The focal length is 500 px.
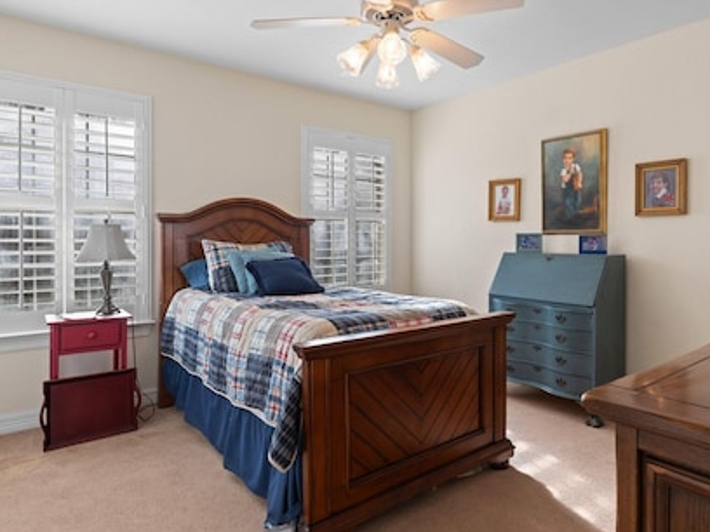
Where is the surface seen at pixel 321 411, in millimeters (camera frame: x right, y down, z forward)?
(-120, 560, 2003)

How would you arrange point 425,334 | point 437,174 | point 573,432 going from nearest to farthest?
point 425,334 < point 573,432 < point 437,174

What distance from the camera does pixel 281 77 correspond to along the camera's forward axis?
433 cm

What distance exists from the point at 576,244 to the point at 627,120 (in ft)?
3.24

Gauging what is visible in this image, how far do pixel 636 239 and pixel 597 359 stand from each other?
3.03ft

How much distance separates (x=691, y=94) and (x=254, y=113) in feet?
10.9

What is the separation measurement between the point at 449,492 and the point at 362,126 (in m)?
3.58

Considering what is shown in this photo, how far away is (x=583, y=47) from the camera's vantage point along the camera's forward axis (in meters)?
3.41

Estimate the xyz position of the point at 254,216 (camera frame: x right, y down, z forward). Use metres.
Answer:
(-0.81, -0.42, 4.28)

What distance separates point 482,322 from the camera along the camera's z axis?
2.57 metres

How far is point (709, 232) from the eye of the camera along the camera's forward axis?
299 centimetres

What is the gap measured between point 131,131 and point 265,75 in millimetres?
1169

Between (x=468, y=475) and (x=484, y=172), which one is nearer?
(x=468, y=475)

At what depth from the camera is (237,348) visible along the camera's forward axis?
8.60 feet

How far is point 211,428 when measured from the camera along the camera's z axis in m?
3.02

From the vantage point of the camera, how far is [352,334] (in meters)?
2.22

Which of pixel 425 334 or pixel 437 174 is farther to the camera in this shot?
pixel 437 174

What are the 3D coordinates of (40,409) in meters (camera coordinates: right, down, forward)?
(-2.00, 0.92, 3.55)

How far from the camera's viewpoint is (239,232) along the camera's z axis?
420 centimetres

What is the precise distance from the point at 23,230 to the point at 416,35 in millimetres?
2780

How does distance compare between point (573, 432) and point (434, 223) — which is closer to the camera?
point (573, 432)

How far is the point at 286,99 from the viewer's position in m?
4.50

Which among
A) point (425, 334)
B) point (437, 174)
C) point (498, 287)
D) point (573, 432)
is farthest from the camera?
point (437, 174)
